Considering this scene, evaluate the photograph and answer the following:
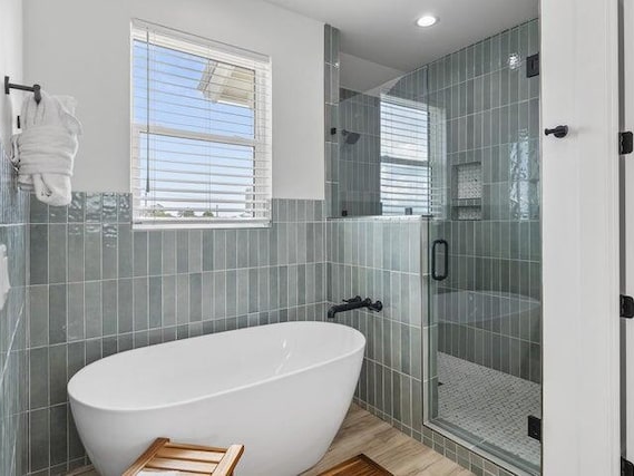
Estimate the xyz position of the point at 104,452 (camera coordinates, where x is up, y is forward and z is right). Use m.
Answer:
(-0.82, 1.52, -0.82)

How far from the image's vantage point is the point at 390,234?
2.48 metres

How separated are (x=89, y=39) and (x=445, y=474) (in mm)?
2924

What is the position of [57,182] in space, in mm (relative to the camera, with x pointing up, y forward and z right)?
(177, 1261, -824)

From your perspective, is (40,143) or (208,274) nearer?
(40,143)

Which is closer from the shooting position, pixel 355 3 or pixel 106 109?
pixel 106 109

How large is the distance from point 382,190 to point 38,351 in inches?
88.7

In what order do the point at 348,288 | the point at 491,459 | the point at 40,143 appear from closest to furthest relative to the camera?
the point at 40,143, the point at 491,459, the point at 348,288

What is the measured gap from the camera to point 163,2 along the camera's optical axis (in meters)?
2.30

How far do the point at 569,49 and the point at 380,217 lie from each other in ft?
4.33

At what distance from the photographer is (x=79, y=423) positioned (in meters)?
1.58

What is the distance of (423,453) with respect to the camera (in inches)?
86.3

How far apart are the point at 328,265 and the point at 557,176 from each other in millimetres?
1700

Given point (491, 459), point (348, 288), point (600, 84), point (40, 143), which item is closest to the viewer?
point (40, 143)

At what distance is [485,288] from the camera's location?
2455 mm

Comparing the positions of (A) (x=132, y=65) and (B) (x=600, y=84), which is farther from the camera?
(A) (x=132, y=65)

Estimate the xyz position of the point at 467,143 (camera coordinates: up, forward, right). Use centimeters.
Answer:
(63, 258, 100)

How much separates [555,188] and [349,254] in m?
1.43

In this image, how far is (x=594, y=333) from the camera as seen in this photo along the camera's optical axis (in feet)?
5.08

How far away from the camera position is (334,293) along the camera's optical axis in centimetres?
292

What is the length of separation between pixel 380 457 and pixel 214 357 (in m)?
1.10

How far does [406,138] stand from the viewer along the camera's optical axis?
2.82m

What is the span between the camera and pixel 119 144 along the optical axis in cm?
217
